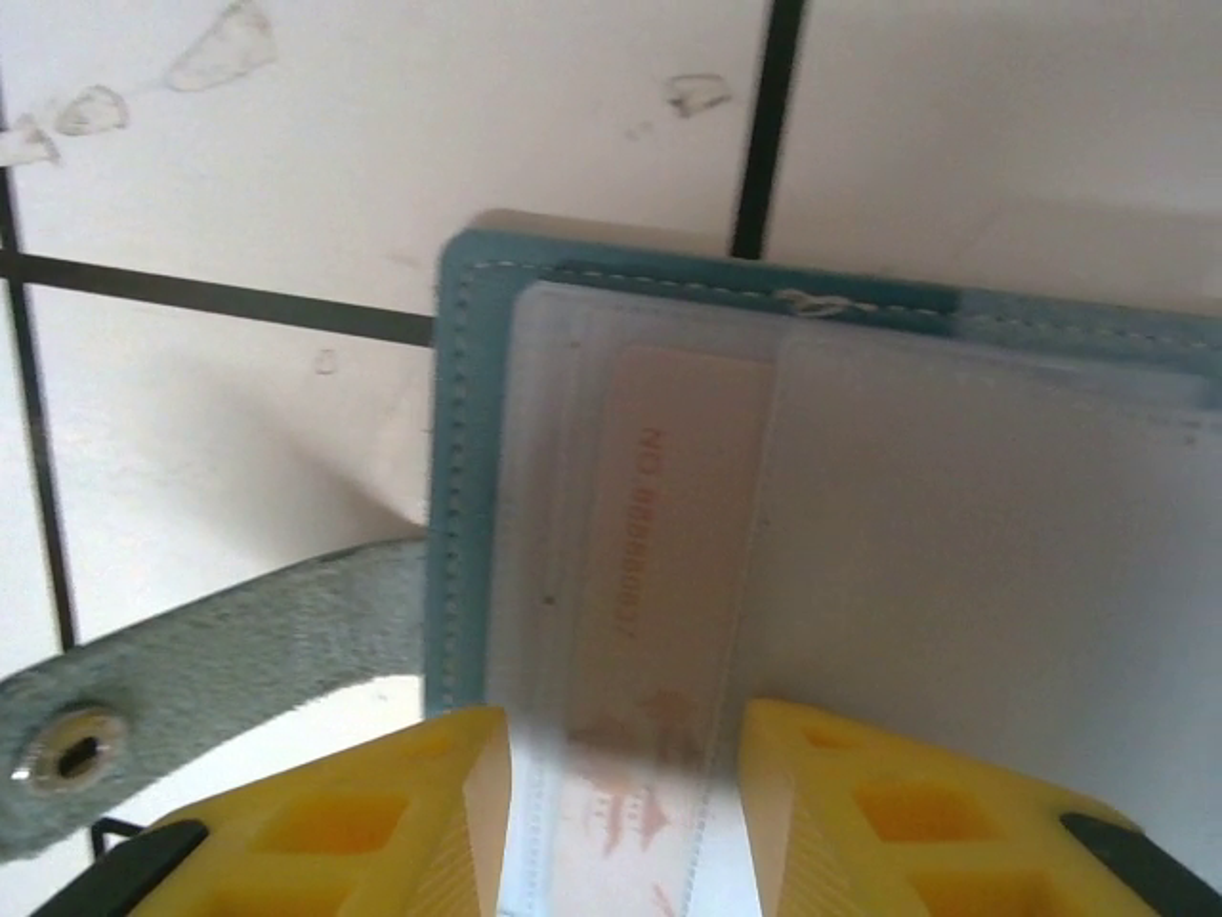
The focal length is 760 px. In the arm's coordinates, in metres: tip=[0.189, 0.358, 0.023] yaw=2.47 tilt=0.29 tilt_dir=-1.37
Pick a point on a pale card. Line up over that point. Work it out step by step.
Pale card: pixel (669, 554)
Where the gripper would land: (633, 727)
Gap right in the image ≈ 0.004 m
Gap up in the image ≈ 0.025 m
Image right, in the arm's axes = (cos(yaw), sin(yaw)) = (cos(2.47), sin(2.47)) = (-0.783, 0.622)
Image up, in the arm's axes = (-sin(yaw), cos(yaw)) = (-0.622, -0.783)
Move = gap right × image right + gap up × image up = 0.004 × (-0.783, 0.622) + 0.025 × (-0.622, -0.783) = (-0.019, -0.017) m
Goal = tip + move = (0.189, 0.358) + (-0.019, -0.017) = (0.170, 0.341) m
Distance to move = √((-0.019)² + (-0.017)²) = 0.025 m
Lined up before the move (within 0.02 m)? 0.025 ≥ 0.02, so no
